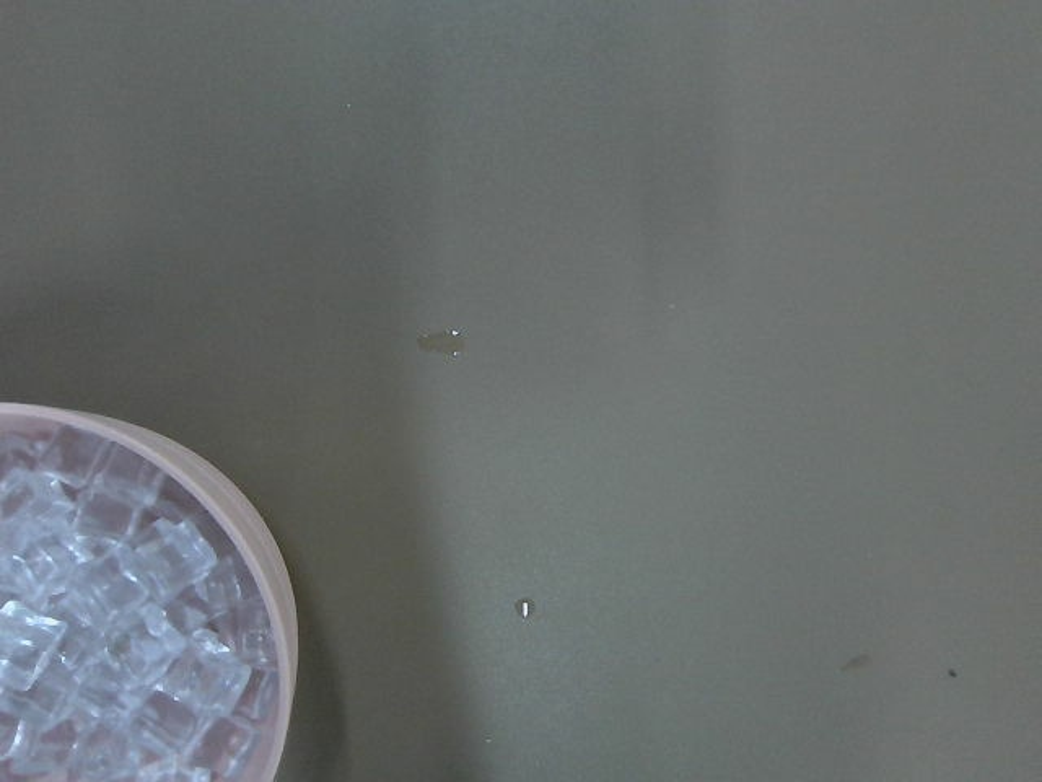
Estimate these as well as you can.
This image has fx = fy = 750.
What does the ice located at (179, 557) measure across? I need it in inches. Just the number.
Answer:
1.1
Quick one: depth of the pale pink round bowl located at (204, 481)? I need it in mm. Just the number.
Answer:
279
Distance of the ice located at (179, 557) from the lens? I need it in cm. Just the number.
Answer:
31.0
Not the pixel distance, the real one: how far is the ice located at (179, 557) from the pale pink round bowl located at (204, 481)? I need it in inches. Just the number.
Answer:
2.1
